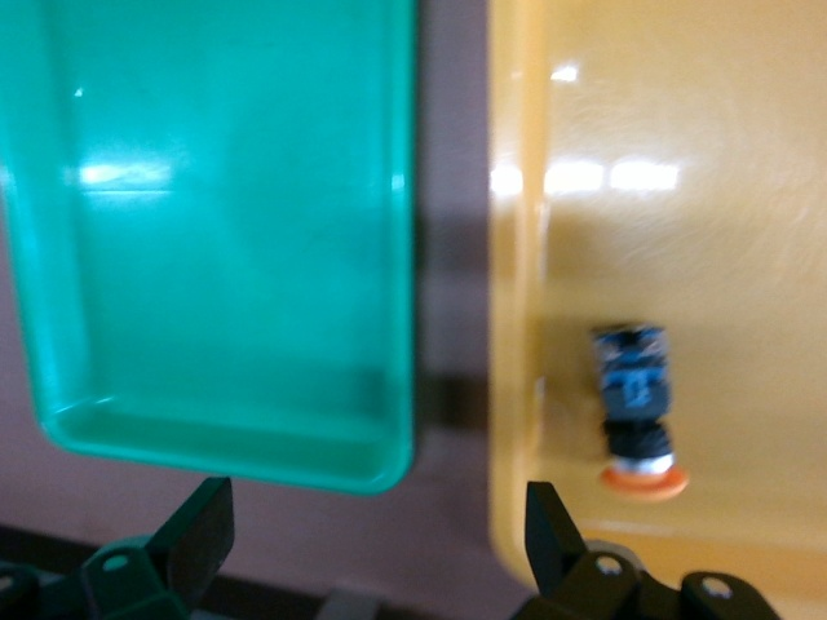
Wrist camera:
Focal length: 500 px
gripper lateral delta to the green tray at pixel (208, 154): 11 cm to the left
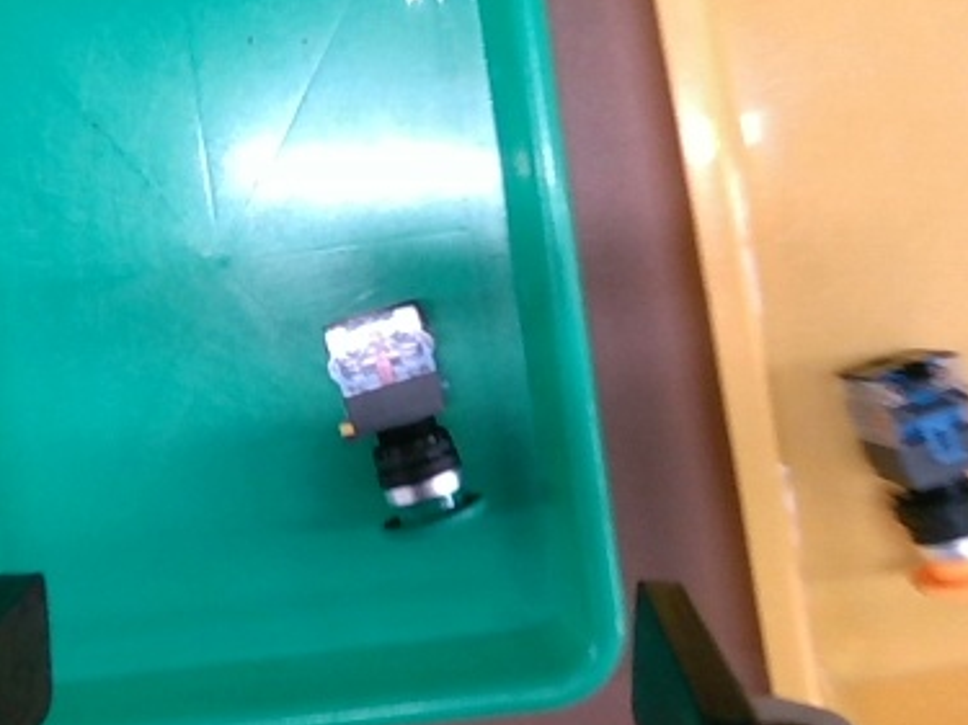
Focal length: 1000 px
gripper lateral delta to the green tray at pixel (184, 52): 7 cm to the left
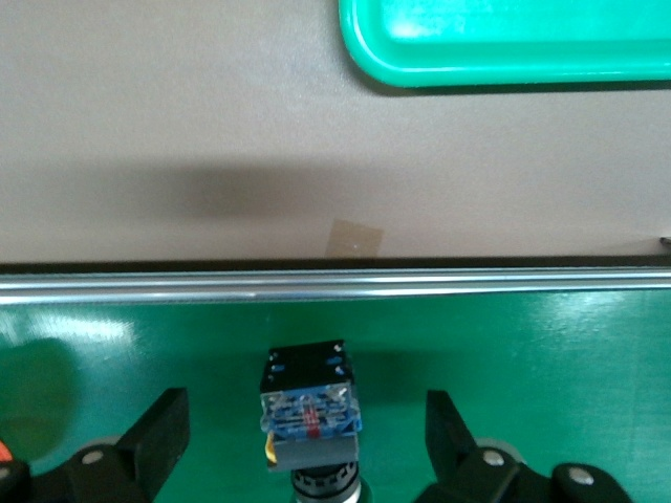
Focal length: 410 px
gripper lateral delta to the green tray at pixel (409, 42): 5 cm to the right
